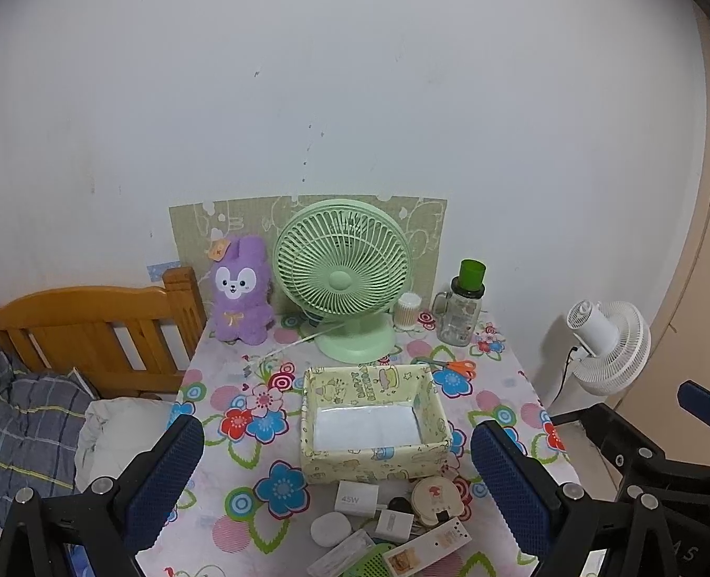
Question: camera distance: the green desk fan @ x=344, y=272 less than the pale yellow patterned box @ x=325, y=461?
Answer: no

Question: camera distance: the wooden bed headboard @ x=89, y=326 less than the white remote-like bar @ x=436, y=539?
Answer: no

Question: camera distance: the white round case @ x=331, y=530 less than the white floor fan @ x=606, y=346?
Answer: yes

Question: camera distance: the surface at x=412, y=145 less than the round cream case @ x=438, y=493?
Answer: no

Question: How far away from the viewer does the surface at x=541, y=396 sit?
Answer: Depth: 1080 millimeters.

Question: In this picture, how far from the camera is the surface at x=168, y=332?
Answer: I'd say 745 millimeters.

